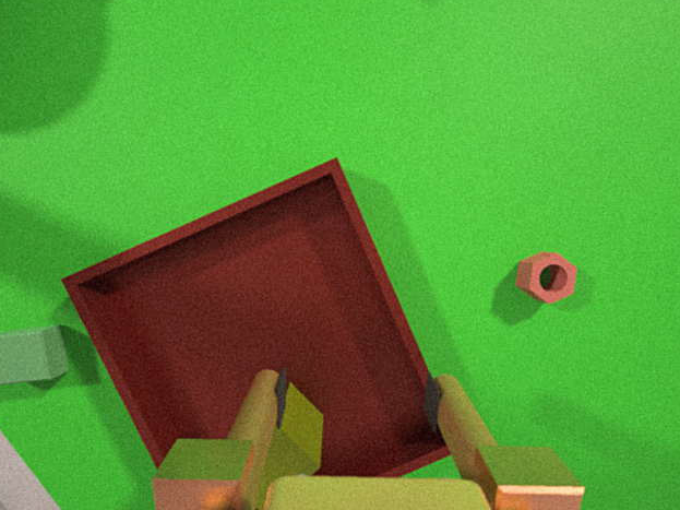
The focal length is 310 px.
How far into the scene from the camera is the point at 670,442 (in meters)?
0.195

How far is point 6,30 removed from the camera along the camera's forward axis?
0.175 meters

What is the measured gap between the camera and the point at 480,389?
0.191 meters

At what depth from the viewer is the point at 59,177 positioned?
18.0 centimetres

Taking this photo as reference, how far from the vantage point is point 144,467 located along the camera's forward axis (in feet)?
0.627

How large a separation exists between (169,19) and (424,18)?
14.6 centimetres

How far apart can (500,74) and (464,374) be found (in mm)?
181

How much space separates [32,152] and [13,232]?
48 millimetres

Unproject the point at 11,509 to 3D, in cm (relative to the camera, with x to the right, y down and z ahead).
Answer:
(-116.7, 90.5, 108.9)

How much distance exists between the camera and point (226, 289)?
18.2cm

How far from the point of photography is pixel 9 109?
17.8 centimetres

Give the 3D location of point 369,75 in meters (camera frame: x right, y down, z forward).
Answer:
(0.017, -0.104, 0.179)

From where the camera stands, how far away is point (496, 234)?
186 mm

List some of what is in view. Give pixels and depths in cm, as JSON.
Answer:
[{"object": "nut", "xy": [557, 281], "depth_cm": 18.2}, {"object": "tray", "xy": [265, 312], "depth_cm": 18.3}, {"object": "block", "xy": [293, 443], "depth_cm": 14.4}]

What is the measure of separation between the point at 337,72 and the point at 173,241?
0.437ft
